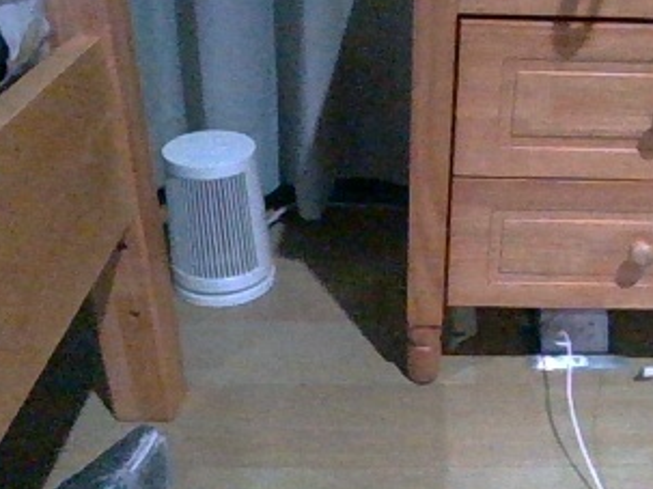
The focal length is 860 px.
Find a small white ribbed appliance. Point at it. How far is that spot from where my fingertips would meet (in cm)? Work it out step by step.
Where the fingertips would meet: pixel (507, 464), depth ≈ 10.2 cm
Small white ribbed appliance: pixel (220, 240), depth ≈ 99.0 cm
Forward = object depth - fingertip depth = 99.0 - 10.2 = 88.8 cm
Right of the fingertips ≈ -25.2 cm
Down from the fingertips ≈ -7.0 cm
Distance = √(forward² + right² + down²) = √(88.8² + (-25.2)² + (-7.0)²) = 92.6 cm
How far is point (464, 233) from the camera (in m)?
0.84
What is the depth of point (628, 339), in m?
1.02
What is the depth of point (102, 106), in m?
0.64
